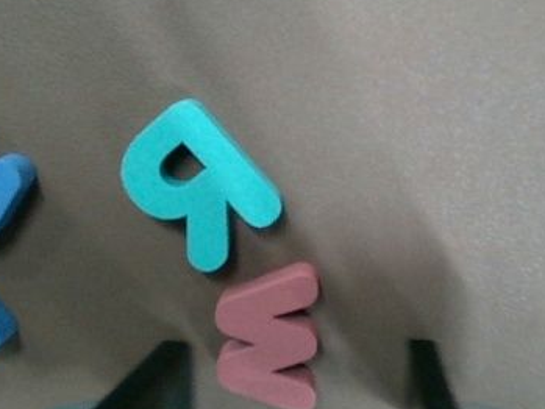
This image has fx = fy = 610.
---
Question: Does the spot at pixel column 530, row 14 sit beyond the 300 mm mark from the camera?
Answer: No.

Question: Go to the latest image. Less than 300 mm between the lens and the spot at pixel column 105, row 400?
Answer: Yes.

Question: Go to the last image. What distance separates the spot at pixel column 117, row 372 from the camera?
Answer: 158 mm.

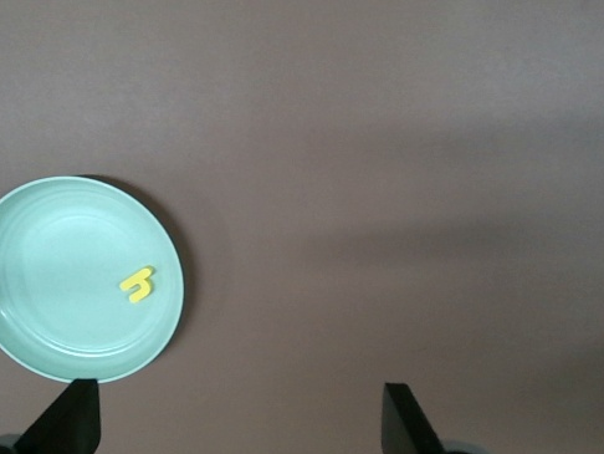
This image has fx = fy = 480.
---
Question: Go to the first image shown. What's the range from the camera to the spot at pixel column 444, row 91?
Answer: 136 mm.

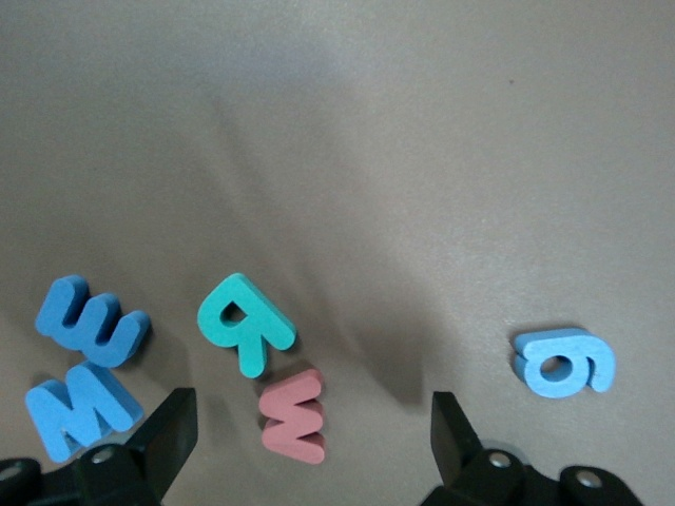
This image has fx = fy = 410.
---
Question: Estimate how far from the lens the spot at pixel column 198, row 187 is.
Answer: 150 mm.

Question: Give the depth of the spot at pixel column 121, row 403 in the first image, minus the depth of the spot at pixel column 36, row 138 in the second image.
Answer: -294 mm.

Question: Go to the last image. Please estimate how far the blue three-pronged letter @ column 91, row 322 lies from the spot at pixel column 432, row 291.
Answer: 128 mm.

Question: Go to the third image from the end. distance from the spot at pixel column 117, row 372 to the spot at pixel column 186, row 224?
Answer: 43 mm.

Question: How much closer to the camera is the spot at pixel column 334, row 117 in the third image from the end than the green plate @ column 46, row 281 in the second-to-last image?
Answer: 309 mm.

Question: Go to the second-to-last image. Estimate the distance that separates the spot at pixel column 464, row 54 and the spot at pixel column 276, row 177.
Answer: 196 mm.

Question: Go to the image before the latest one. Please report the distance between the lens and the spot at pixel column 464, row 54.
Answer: 426 mm.

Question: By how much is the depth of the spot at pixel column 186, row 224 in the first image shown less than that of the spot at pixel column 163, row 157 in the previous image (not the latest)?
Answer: 285 mm.

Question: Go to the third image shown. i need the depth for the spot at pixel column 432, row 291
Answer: 153 mm.

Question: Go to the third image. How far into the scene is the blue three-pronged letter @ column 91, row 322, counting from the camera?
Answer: 152 mm.

